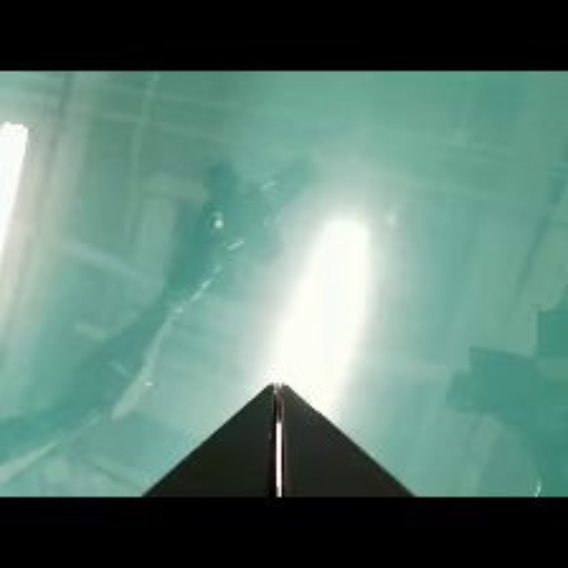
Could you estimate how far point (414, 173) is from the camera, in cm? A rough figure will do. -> Approx. 33 centimeters
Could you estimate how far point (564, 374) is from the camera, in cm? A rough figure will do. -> Approx. 29 centimeters
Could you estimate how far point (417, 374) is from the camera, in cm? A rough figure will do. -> Approx. 33 centimeters
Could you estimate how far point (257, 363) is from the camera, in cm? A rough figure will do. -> Approx. 37 centimeters
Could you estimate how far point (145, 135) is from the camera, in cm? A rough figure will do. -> Approx. 41 centimeters
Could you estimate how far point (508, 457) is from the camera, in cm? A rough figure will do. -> Approx. 30 centimeters
